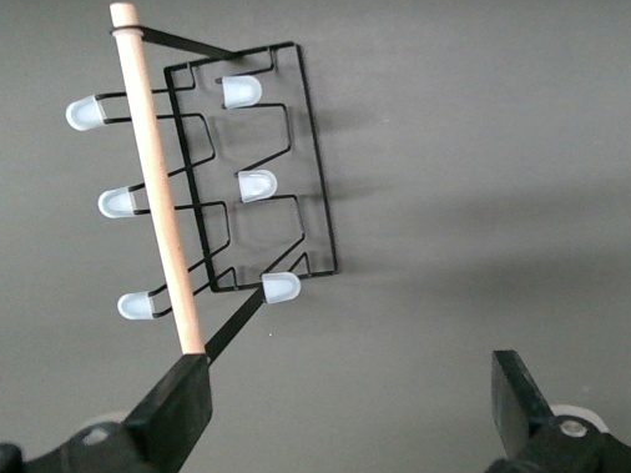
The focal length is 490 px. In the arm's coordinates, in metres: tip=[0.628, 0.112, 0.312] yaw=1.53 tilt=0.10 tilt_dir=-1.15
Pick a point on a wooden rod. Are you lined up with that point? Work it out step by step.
Wooden rod: pixel (157, 190)
Going straight down, the gripper lands at: (401, 222)
Gap right in the image ≈ -0.143 m
Gap up in the image ≈ 0.053 m
Image right, in the arm's axes = (cos(yaw), sin(yaw)) = (cos(1.53), sin(1.53)) = (0.041, 0.999)
Image up, in the arm's axes = (-sin(yaw), cos(yaw)) = (-0.999, 0.041)
Move = gap right · image right + gap up · image up = -0.143 · (0.041, 0.999) + 0.053 · (-0.999, 0.041) = (-0.059, -0.141) m
New position = tip + move = (0.628, 0.112) + (-0.059, -0.141) = (0.569, -0.029) m
Length of the move = √((-0.059)² + (-0.141)²) = 0.153 m
Lined up (within 0.02 m)? 0.153 ≥ 0.02, so no
